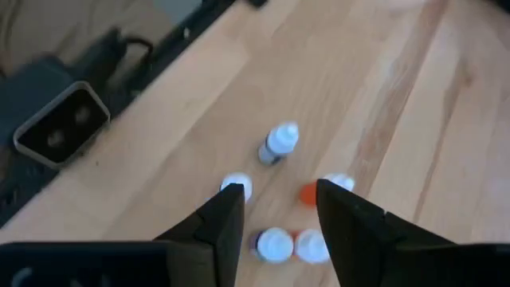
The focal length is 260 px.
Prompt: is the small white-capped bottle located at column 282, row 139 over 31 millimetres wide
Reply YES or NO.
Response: NO

